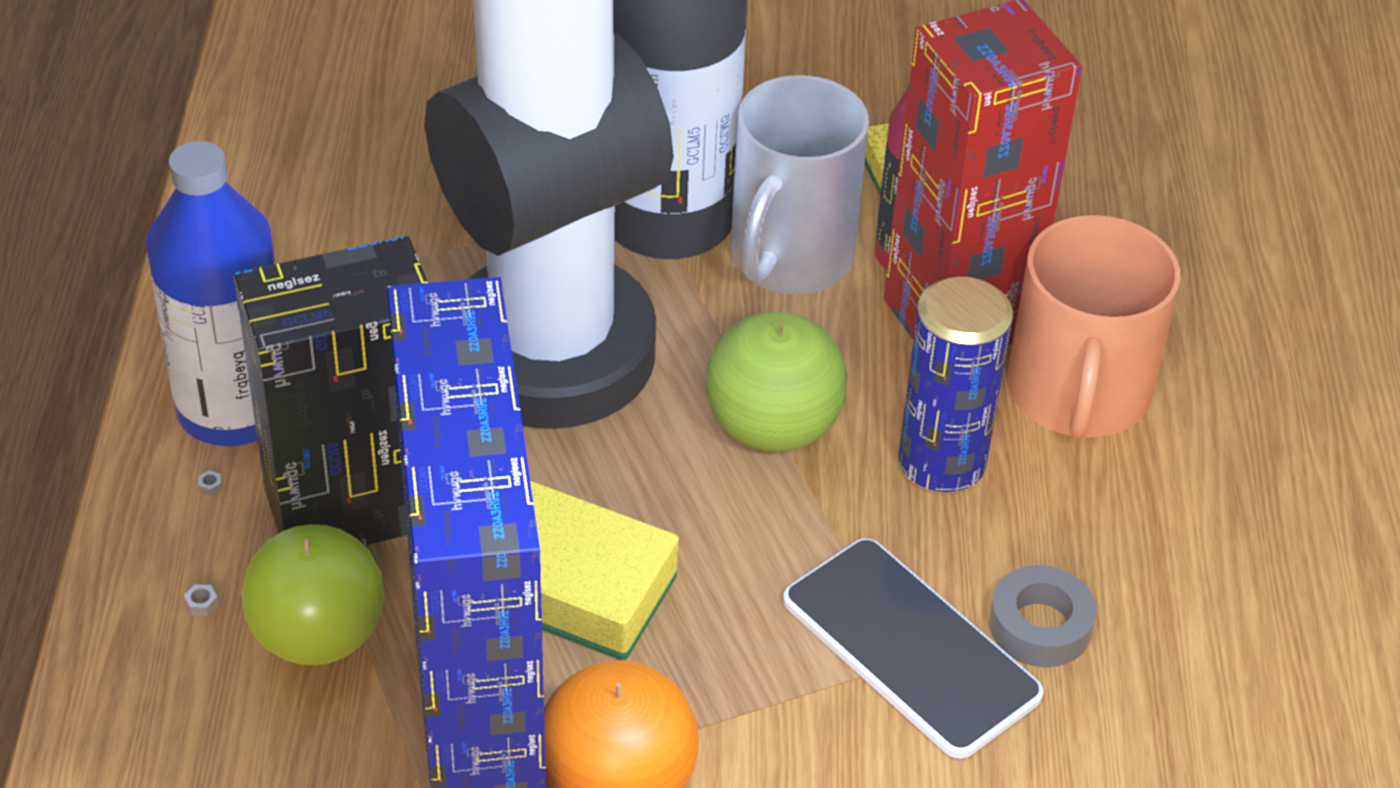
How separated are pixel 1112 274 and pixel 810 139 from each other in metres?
0.214

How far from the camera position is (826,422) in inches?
57.44

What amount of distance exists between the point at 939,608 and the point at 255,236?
43.7 centimetres

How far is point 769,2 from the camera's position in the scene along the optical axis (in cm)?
179.3

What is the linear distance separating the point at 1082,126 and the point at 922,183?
0.887 feet

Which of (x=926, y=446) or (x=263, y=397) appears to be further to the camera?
(x=926, y=446)

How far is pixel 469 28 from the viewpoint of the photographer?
5.778ft

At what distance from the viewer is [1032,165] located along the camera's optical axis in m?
1.448

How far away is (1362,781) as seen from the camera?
1341 mm

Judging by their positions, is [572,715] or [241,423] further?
[241,423]

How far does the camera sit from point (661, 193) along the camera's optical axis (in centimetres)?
156.2

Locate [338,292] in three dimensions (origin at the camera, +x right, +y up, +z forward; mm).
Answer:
(-192, 54, 1322)

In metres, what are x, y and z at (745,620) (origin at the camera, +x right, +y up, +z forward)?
(0.026, -0.128, 1.402)

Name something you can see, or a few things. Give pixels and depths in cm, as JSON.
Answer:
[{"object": "box", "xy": [979, 152], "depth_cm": 142.0}, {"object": "phone", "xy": [913, 647], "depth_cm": 138.2}]

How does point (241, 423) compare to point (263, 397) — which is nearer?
point (263, 397)

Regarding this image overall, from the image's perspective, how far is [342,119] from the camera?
168.9cm

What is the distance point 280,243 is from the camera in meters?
1.603

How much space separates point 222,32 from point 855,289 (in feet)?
1.638
